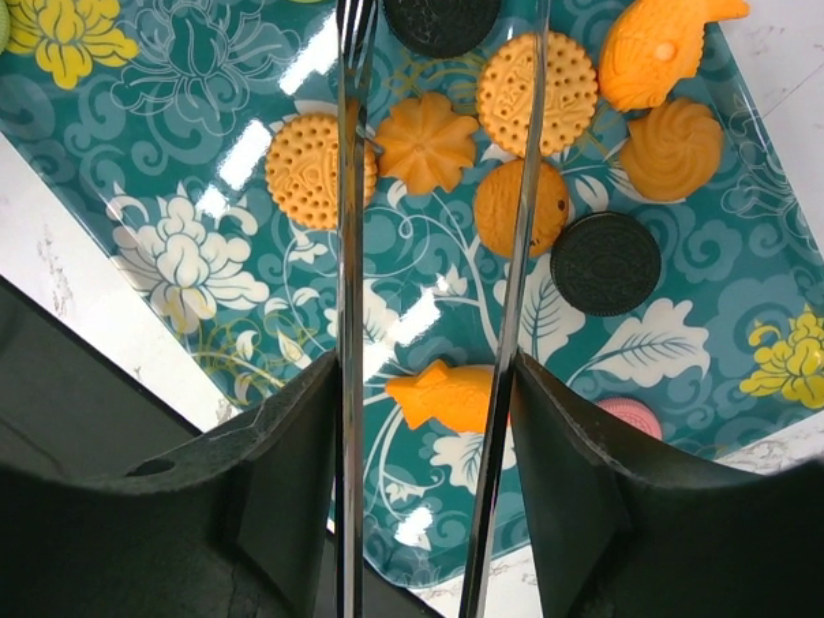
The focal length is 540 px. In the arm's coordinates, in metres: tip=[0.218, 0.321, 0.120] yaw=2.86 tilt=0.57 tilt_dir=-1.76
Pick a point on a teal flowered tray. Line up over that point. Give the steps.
Teal flowered tray: at (150, 79)
Going straight down, the gripper lands at: (438, 272)
Gap right in the picture ≈ -0.124 m
Gap up in the picture ≈ 0.085 m
Picture right, in the arm's axes = (cos(yaw), sin(yaw)) = (cos(2.86), sin(2.86)) = (-0.961, 0.278)
Picture up, in the arm's axes = (-sin(yaw), cos(yaw)) = (-0.278, -0.961)
Move = gap right * picture right + gap up * picture up = -0.124 * (-0.961, 0.278) + 0.085 * (-0.278, -0.961) = (0.096, -0.116) m
Target = tip + move = (0.218, 0.321) + (0.096, -0.116) = (0.314, 0.205) m
Length of the move = sqrt(0.096^2 + (-0.116)^2) = 0.151 m
Lined up to begin with (within 0.02 m)? 0.151 >= 0.02, so no
